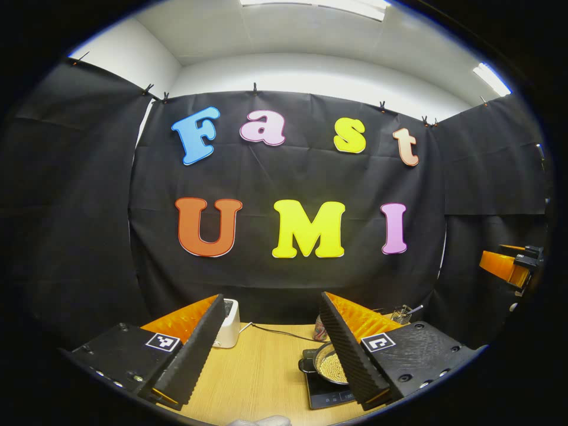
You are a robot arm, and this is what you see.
**Pixel (407, 163) or pixel (267, 336), farther from camera? Answer in a sentence.**
Out of pixel (407, 163) and pixel (267, 336), the one further from the camera is pixel (407, 163).

**Does pixel (270, 334) or pixel (377, 127) sit farther from the camera? Answer in a sentence.**
Looking at pixel (270, 334) and pixel (377, 127), the one further back is pixel (377, 127).

**Depth of pixel (398, 161) from the viewer, in centimeters? Answer in a sentence.**
The camera sees pixel (398, 161) at a depth of 95.8 cm.

**distance from camera to pixel (428, 153), in centimeters? Answer in a sentence.**
The camera sees pixel (428, 153) at a depth of 91.9 cm.

**Say the depth of pixel (264, 142). In centimeters, please. Answer in a sentence.**
The z-distance from the camera to pixel (264, 142) is 90.7 cm.

**Distance of pixel (264, 142) relative to pixel (267, 336), in centimeters? Tell me briefly.**
Straight-line distance, pixel (267, 336) to pixel (264, 142): 104.8 cm.

**Work out how far pixel (398, 161) is from pixel (407, 163). In centimeters, please. Answer in a sentence.**
The Euclidean distance from pixel (398, 161) to pixel (407, 163) measures 8.0 cm.

